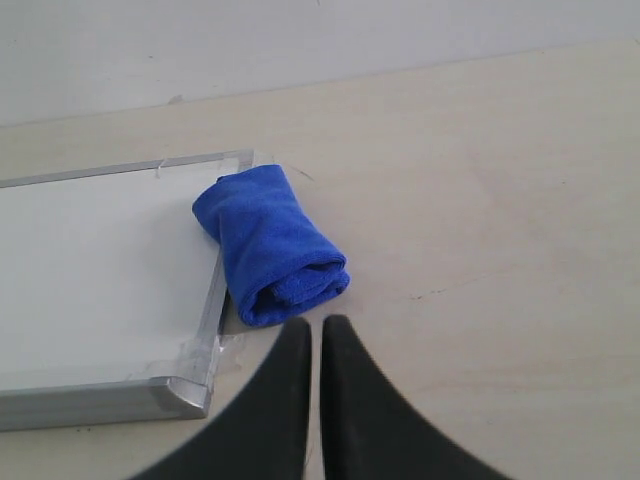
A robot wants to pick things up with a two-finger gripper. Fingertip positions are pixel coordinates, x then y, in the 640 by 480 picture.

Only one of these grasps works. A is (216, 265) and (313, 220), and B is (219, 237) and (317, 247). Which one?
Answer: A

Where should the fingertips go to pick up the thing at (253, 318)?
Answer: [[212, 258], [317, 218]]

